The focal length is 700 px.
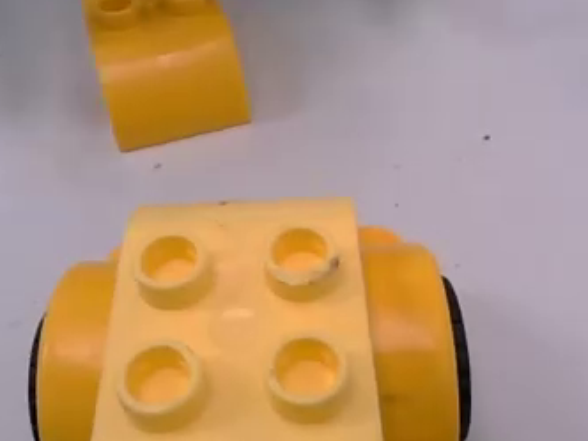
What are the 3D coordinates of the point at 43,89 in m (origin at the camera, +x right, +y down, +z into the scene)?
(-0.066, -0.035, 0.185)

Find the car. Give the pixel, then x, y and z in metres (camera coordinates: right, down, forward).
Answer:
(236, 385), at (-0.007, 0.019, 0.081)

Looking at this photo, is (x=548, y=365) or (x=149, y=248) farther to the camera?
(x=548, y=365)

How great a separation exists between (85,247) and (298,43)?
0.273ft

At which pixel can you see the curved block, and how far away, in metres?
(165, 66), 0.158 metres

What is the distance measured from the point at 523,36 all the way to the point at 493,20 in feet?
0.035

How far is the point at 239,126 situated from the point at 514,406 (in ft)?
0.299

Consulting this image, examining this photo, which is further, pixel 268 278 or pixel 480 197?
pixel 480 197

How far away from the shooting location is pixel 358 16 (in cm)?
19.9

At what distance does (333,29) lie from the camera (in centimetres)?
19.6

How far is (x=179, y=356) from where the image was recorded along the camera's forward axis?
8.2 centimetres

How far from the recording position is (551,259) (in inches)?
5.45

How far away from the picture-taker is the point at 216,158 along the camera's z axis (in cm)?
16.3

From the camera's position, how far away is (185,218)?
9.9 cm

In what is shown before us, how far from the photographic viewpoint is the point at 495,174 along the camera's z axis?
155 mm

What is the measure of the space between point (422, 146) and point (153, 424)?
0.105 m

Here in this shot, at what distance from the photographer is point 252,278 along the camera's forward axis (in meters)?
0.091

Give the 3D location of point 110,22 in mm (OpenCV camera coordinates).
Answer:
(-43, -46, 163)

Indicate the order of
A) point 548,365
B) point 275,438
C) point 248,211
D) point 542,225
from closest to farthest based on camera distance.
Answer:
point 275,438 → point 248,211 → point 548,365 → point 542,225
